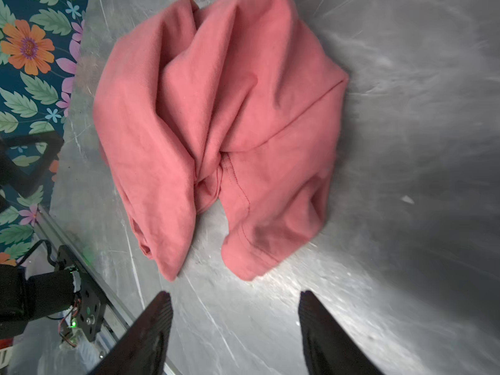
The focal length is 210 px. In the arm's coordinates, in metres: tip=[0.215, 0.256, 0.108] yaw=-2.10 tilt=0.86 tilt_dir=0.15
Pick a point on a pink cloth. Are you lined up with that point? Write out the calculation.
Pink cloth: at (218, 100)
Spot straight below the gripper: (300, 264)
Error right in the picture ≈ -0.042 m
Error up in the picture ≈ 0.124 m
Picture right, in the arm's axes = (cos(yaw), sin(yaw)) = (cos(-2.10), sin(-2.10)) = (-0.505, -0.863)
Picture up, in the arm's axes = (-sin(yaw), cos(yaw)) = (0.863, -0.505)
Move = error right × picture right + error up × picture up = -0.042 × (-0.505, -0.863) + 0.124 × (0.863, -0.505) = (0.128, -0.026) m
Target = tip + move = (0.215, 0.256) + (0.128, -0.026) = (0.343, 0.230) m
Length of the move = √(0.128² + (-0.026)²) = 0.131 m
Lined up (within 0.02 m)? 0.131 ≥ 0.02, so no
